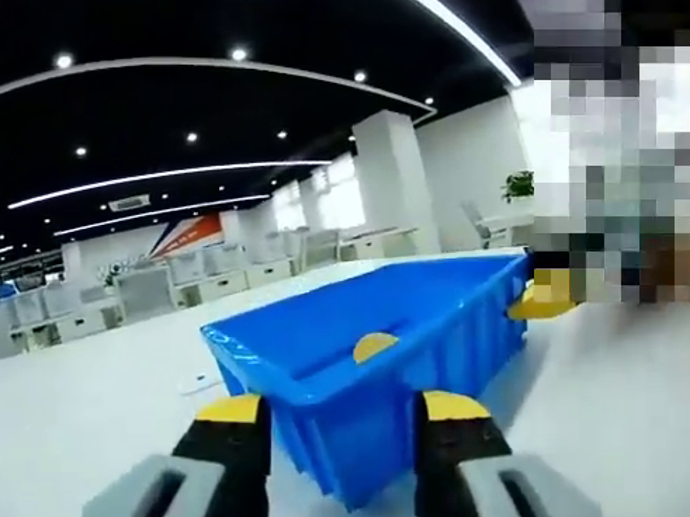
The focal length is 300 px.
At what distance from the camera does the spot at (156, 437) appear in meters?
0.17
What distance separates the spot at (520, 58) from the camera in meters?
2.76
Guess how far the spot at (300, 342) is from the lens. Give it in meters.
0.26
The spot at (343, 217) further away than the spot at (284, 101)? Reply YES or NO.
YES.
